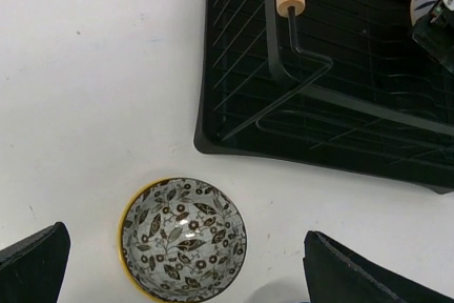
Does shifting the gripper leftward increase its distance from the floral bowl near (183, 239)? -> no
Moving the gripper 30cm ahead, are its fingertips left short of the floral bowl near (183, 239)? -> no
